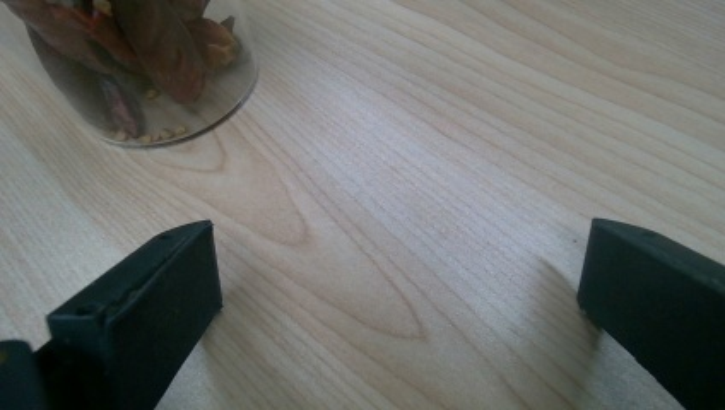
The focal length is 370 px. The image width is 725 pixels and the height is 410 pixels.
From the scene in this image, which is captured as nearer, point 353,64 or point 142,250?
point 142,250

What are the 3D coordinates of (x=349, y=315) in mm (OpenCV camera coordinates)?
(-3, 28, 94)

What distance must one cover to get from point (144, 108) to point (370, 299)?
0.085 m

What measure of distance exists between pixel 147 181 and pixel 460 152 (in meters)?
0.096

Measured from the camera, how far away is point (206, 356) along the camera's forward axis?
0.292 feet

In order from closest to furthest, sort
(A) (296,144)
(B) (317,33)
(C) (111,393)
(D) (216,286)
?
(C) (111,393) < (D) (216,286) < (A) (296,144) < (B) (317,33)

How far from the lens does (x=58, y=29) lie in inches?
3.39

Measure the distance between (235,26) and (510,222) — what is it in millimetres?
103

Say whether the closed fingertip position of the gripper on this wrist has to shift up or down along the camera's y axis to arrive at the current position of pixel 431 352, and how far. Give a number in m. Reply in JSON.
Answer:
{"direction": "down", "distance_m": 0.029}

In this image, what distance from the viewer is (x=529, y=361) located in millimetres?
89

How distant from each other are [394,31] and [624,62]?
0.277 ft

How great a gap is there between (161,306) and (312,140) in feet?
0.231

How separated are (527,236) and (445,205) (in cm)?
2.4

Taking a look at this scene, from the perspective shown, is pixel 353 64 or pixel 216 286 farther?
pixel 353 64

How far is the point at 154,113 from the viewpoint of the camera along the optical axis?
10.9cm

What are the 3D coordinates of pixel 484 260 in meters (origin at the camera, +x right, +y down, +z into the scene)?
(0.033, 0.015, 0.100)

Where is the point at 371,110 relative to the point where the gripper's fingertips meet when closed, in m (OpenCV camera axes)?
(-0.006, -0.038, 0.011)

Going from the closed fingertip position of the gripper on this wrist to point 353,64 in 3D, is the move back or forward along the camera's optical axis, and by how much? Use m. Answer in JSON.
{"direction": "forward", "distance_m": 0.021}

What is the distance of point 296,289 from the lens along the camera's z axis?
0.097 metres

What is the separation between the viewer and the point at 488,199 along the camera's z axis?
0.356 ft

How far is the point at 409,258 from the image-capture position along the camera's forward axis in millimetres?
100

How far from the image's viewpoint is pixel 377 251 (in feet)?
0.332

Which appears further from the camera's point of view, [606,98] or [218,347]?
[606,98]

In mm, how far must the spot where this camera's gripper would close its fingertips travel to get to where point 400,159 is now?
21

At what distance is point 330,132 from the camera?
0.120 meters

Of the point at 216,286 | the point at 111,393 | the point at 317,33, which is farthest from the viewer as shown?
the point at 317,33

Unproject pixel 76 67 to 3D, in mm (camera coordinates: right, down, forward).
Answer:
(-74, -36, 96)
